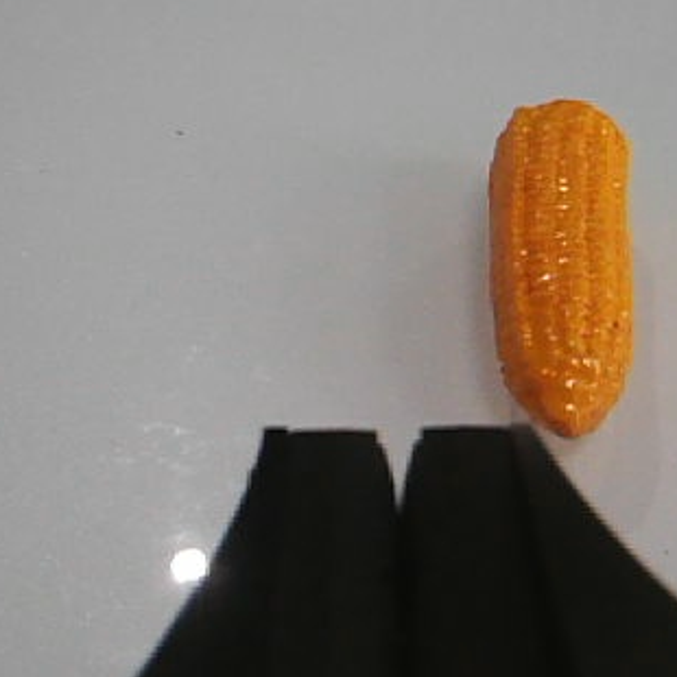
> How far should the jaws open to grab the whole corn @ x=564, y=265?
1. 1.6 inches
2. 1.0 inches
1
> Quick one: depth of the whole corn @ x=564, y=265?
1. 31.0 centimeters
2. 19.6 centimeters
1
